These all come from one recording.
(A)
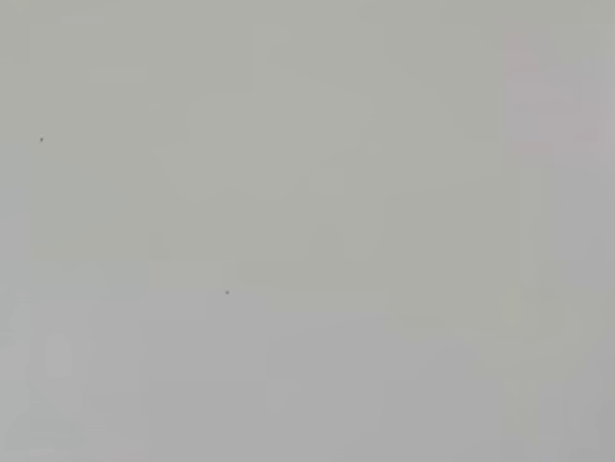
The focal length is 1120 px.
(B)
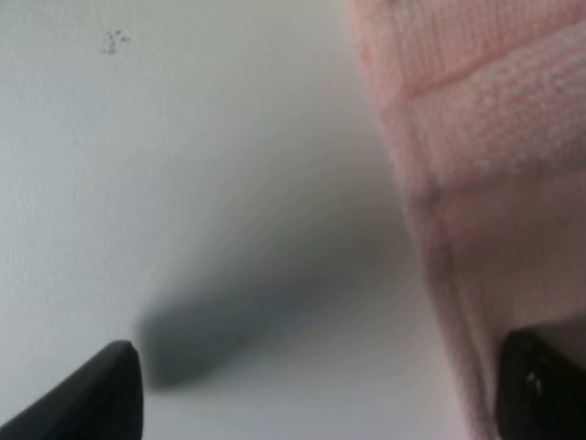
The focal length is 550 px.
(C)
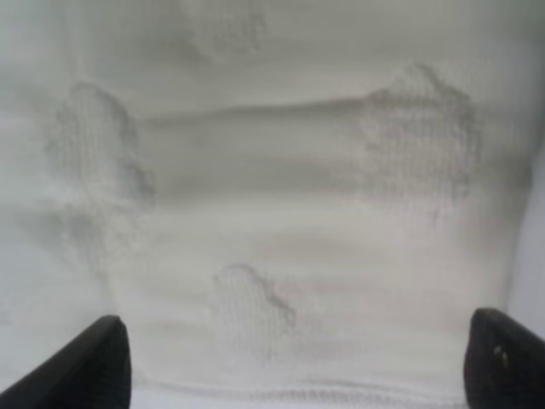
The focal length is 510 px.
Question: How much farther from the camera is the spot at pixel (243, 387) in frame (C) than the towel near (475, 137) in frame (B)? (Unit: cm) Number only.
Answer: 6.6

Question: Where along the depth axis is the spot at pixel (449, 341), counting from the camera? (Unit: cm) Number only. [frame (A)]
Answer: 45.8

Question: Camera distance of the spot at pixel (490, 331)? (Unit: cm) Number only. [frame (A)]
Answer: 46.4

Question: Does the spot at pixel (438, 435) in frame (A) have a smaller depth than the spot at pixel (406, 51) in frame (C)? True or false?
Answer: False.

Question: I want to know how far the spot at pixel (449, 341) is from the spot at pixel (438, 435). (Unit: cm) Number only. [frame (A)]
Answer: 4.5

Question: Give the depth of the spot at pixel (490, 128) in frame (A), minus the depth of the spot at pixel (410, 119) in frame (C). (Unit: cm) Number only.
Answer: 41.6

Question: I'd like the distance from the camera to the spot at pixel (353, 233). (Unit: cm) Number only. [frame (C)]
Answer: 14.3

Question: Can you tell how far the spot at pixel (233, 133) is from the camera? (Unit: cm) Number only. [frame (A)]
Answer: 52.0

